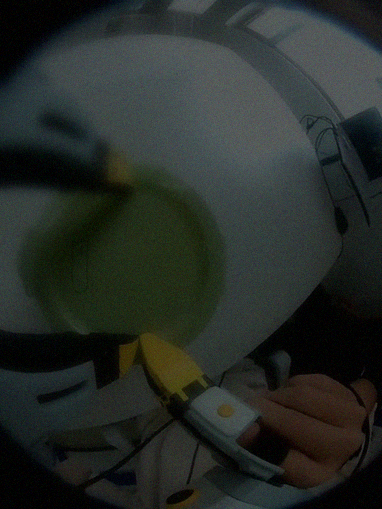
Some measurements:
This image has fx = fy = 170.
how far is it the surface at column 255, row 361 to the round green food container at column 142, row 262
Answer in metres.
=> About 0.42m.
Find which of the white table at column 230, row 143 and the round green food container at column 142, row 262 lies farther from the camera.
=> The white table is further.
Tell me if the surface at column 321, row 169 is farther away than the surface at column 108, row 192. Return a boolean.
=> true
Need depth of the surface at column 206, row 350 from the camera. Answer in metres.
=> It's roughly 0.22m from the lens.
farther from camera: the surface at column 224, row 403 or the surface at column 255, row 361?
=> The surface at column 255, row 361, by depth.
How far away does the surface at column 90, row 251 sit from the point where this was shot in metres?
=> The camera is 0.11m from the surface at column 90, row 251.
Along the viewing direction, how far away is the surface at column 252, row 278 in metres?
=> I'd estimate 0.26m.
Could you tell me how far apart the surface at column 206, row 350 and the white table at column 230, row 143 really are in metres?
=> 0.35m
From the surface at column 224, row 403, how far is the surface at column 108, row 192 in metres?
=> Roughly 0.15m.
